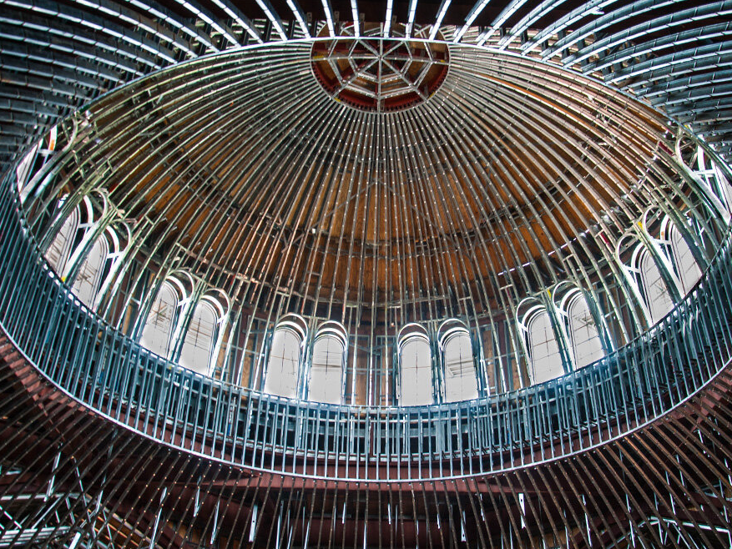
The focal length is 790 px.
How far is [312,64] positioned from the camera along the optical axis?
18410 mm

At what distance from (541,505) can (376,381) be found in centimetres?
538

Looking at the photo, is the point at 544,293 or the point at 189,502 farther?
the point at 544,293

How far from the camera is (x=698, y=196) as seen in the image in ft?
56.0

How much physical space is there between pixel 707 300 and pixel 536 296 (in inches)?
231

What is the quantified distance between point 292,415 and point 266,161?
6566mm

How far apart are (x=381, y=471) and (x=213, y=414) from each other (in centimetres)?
419

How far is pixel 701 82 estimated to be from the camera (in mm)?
11506

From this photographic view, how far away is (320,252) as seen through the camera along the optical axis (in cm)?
2244

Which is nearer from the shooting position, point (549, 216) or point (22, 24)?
point (22, 24)

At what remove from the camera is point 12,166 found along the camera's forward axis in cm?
1249

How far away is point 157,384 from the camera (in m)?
18.2

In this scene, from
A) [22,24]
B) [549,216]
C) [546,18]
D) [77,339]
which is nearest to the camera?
[22,24]

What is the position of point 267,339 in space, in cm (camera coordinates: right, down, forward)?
(-263, 173, 2123)

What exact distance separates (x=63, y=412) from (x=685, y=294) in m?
13.6

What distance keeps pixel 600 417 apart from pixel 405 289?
7.08 m

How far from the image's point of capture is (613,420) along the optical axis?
16.7 meters

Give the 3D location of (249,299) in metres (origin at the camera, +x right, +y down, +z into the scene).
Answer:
(-3.18, 0.70, 21.80)

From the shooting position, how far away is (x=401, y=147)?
2060 cm

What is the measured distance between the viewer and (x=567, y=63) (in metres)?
12.6

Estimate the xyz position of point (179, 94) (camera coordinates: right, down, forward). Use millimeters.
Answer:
(-4280, -4138, 18315)

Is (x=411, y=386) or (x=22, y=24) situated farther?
(x=411, y=386)

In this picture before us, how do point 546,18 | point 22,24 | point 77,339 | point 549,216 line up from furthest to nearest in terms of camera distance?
1. point 549,216
2. point 77,339
3. point 546,18
4. point 22,24
